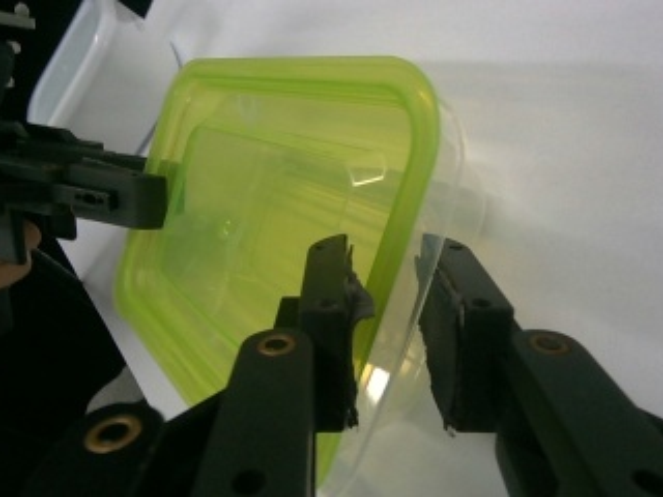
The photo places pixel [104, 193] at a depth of 18.7 centimeters.
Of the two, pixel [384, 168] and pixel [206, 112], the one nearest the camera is pixel [384, 168].
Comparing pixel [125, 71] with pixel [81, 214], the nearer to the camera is pixel [81, 214].
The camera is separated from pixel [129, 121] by 34.1 centimeters.
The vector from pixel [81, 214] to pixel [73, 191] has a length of 1.1 centimeters.
